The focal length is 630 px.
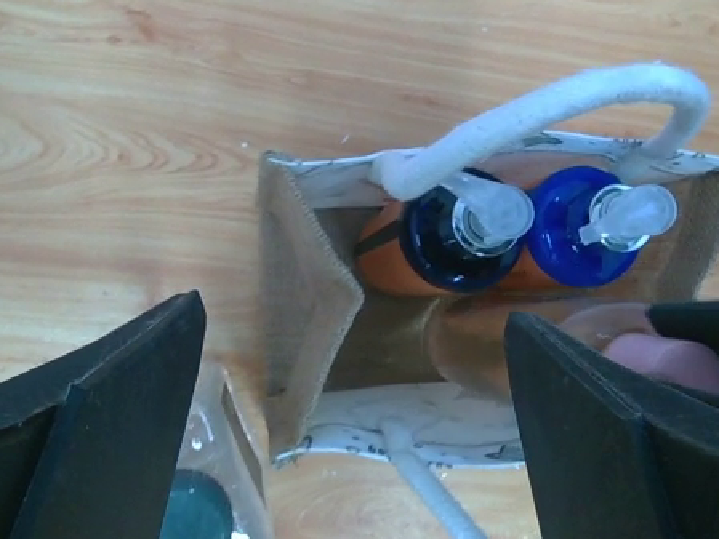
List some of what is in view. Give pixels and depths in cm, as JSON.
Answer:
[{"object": "teal cap", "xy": [194, 531], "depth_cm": 20.6}]

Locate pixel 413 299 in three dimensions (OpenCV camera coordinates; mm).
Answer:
(34, 19, 401)

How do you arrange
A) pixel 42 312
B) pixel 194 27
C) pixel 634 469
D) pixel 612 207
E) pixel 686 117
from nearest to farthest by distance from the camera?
pixel 634 469 → pixel 686 117 → pixel 612 207 → pixel 42 312 → pixel 194 27

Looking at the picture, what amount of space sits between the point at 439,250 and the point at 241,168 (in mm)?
174

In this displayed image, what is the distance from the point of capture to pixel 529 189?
294 millimetres

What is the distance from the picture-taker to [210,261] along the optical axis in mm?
383

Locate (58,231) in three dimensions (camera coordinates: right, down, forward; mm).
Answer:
(-179, -23, 368)

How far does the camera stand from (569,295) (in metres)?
0.29

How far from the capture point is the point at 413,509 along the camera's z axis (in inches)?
15.62

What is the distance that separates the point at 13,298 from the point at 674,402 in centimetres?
36.8

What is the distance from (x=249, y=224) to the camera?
38.8cm

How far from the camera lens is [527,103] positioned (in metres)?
0.16

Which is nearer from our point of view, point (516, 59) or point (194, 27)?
point (194, 27)

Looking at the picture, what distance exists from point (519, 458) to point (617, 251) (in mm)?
93

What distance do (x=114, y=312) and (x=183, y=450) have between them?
176 mm

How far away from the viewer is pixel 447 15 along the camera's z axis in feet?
1.37

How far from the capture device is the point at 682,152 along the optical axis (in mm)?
265

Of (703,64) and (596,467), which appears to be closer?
(596,467)
